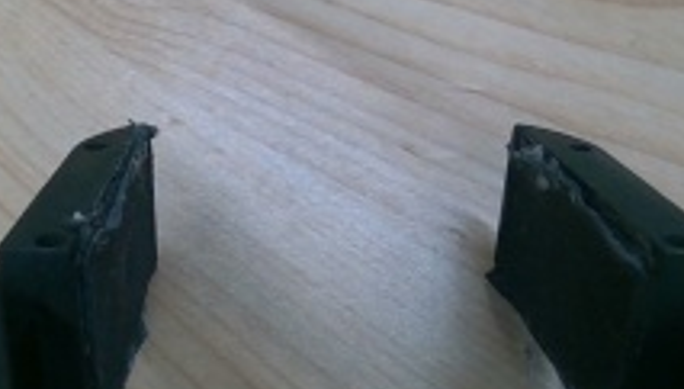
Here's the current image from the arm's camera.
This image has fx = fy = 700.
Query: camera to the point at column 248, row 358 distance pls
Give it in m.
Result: 0.102m, roughly.
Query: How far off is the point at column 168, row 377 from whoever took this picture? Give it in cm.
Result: I'd estimate 10.0cm.
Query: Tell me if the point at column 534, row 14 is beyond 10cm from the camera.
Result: Yep.
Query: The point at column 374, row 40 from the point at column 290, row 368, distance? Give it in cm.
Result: Around 6.1cm.
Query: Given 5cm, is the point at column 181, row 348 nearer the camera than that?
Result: Nope.
